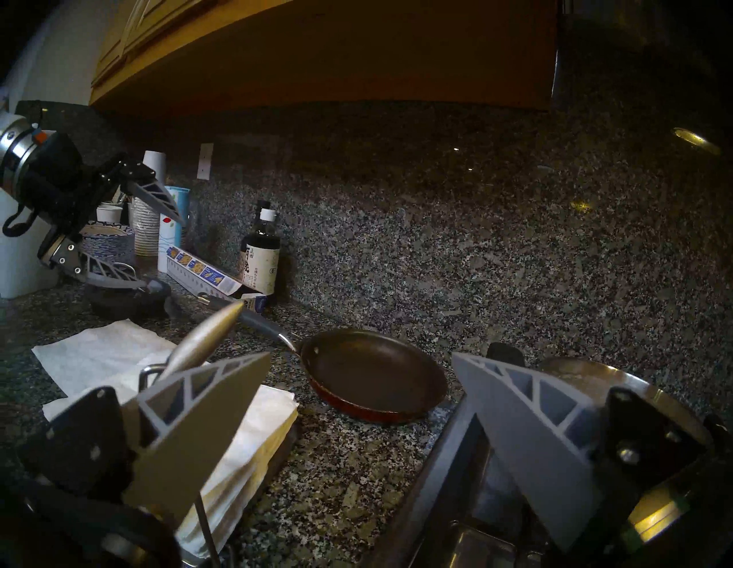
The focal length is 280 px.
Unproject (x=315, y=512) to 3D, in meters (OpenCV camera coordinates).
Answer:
(-0.039, 0.193, 0.208)

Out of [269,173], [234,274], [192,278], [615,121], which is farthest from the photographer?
[234,274]

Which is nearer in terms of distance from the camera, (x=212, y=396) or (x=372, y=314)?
(x=212, y=396)

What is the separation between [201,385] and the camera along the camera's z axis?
77mm

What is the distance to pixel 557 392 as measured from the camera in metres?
0.070

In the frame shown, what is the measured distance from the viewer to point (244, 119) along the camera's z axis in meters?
0.699

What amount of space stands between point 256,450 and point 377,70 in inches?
20.20

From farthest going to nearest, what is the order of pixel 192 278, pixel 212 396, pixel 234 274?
pixel 234 274 > pixel 192 278 > pixel 212 396

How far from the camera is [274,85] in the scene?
0.525 metres

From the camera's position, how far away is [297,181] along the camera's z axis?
62.5cm

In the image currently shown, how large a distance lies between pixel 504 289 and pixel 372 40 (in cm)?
40.6

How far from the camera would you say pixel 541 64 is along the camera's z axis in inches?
10.82

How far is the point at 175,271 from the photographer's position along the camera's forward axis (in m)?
0.604

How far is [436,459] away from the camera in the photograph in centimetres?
28.3

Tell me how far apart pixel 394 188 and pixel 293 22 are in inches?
11.86

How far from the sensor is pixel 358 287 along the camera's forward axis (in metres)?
0.571

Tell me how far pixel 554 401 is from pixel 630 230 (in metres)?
0.436

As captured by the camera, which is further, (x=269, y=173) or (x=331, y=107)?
(x=269, y=173)

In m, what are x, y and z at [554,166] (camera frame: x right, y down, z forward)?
(0.288, -0.172, 0.377)

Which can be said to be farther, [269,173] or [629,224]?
[269,173]

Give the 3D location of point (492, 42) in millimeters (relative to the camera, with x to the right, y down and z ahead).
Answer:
(149, -273, 266)

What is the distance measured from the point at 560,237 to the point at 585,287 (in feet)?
0.272

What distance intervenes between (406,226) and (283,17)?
0.362 m
